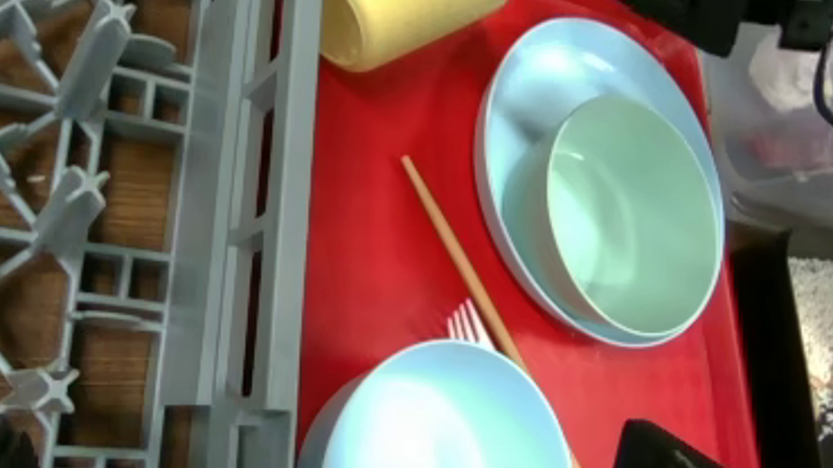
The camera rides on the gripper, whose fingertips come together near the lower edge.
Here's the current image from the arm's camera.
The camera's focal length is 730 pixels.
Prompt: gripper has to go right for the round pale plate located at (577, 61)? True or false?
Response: true

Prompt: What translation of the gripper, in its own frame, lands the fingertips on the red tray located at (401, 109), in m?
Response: right: 0.039m / down: 0.048m / forward: 0.280m

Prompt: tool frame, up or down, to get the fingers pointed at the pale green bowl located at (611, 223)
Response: down

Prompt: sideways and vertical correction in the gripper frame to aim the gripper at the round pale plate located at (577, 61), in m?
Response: right: 0.149m / down: 0.044m

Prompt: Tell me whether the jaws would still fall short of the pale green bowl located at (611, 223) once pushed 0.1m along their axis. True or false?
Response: true

